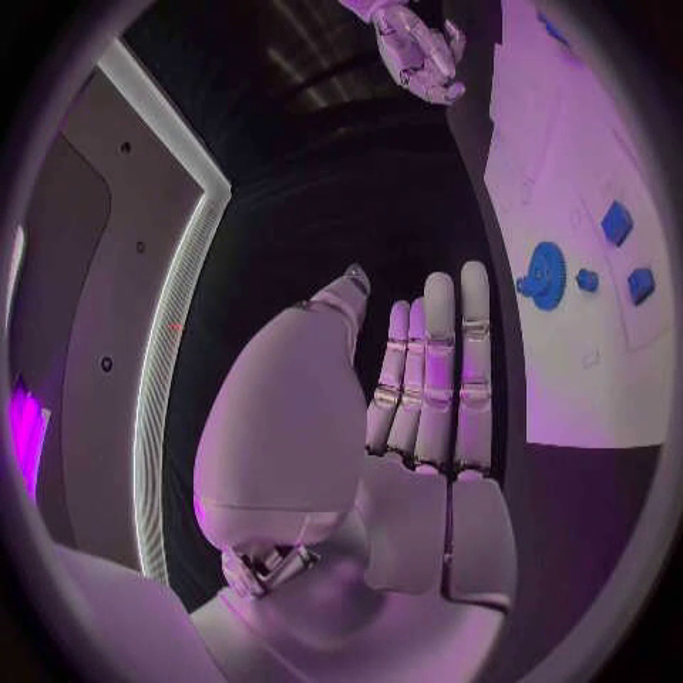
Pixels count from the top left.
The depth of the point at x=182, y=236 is 1.19 m.
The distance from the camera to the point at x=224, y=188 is 1.40 m.
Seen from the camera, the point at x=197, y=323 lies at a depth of 1.24 m.
